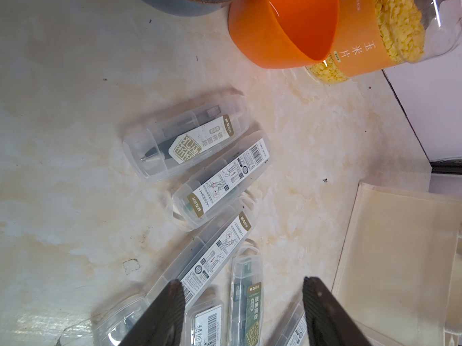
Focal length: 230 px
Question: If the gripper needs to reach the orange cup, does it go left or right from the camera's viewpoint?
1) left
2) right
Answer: 2) right

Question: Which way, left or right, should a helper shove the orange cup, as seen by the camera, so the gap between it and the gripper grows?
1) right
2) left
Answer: 1) right

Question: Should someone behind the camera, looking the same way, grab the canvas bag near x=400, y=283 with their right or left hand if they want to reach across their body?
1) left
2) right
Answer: 1) left

